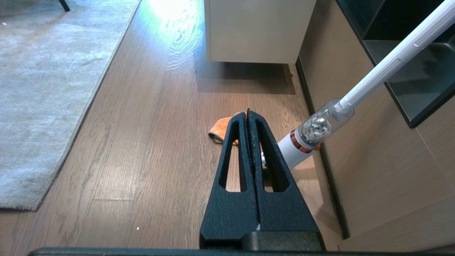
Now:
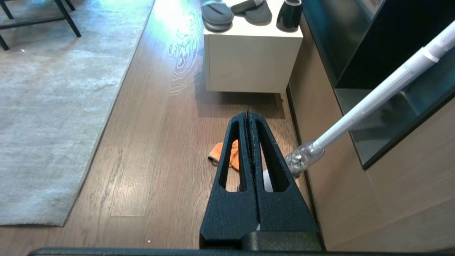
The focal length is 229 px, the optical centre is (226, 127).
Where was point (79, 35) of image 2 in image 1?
[67, 9]
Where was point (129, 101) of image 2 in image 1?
[120, 75]
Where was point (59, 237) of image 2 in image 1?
[31, 224]
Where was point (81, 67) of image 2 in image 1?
[68, 41]
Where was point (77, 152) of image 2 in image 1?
[58, 128]
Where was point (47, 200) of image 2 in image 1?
[19, 181]
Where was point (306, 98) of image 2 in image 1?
[322, 64]
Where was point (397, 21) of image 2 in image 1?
out of view
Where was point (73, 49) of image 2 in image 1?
[60, 23]
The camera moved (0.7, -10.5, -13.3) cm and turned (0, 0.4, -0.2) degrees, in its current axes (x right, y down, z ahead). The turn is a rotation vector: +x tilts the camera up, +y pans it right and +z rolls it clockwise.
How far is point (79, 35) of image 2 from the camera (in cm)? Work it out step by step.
In image 1: (67, 9)
Lens distortion: small
Corrected for the turn = (67, 9) rotated by (0, -0.4, 0.2) degrees = (65, 8)
Shift in y = 8 − 35 = -27 px
Pixels from centre = 8 − 127 = -119 px
Depth = (focal length × move down − pixels from centre × move ahead) / shift = (229 × (-10.5) − (-119) × (-13.3)) / (-27) = (-2404.5 − 1582.7) / (-27) = -3987.2 / (-27) = 147.7 cm
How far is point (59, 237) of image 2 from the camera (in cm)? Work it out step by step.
In image 1: (31, 224)
Lens distortion: small
Corrected for the turn = (31, 224) rotated by (0, -0.4, 0.2) degrees = (28, 224)
Shift in x = 28 − 59 = -31 px
Pixels from centre = 28 − 226 = -198 px
Depth = (focal length × move right − pixels from centre × move ahead) / shift = (229 × 0.7 − (-198) × (-13.3)) / (-31) = (160.3 − 2633.4) / (-31) = -2473.1 / (-31) = 79.8 cm
